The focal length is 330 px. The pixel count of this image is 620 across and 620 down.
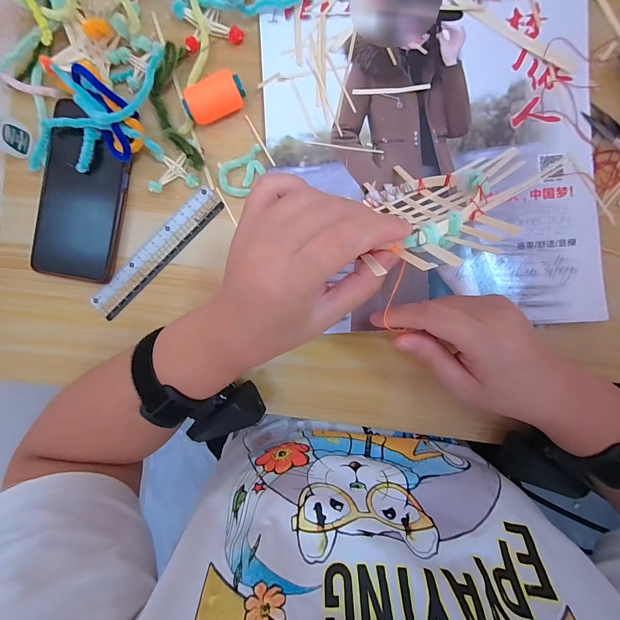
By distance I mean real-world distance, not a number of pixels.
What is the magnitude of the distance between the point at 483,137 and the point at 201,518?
38.4 cm

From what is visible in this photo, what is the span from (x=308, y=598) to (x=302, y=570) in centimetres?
1.3

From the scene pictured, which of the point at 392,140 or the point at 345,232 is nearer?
the point at 345,232

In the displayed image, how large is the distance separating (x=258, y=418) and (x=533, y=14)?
0.426 m

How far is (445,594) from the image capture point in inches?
6.80

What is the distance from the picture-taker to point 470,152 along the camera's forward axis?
11.57 inches

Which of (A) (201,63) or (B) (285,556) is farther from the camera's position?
(A) (201,63)

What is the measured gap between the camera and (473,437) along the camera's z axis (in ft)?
0.982

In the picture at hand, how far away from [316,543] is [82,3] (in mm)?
494

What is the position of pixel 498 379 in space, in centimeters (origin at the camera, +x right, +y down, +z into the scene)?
(11.9, 4.4, 20.6)

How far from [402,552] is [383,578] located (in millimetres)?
17

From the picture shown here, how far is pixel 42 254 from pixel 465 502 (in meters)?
0.423

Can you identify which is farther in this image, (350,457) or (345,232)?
(350,457)

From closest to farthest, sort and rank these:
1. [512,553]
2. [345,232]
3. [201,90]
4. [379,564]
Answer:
[345,232] → [379,564] → [512,553] → [201,90]

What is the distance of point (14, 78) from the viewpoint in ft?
1.008

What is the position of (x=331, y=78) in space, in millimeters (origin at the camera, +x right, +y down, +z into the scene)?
(19, -211, 298)

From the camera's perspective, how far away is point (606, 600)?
0.614ft

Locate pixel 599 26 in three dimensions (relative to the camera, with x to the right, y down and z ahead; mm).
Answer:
(254, -249, 287)

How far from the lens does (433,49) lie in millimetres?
294

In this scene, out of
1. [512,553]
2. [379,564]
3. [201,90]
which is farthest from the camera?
[201,90]

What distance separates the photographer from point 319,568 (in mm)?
193

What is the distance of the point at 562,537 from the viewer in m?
0.225

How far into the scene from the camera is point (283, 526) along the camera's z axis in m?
0.208
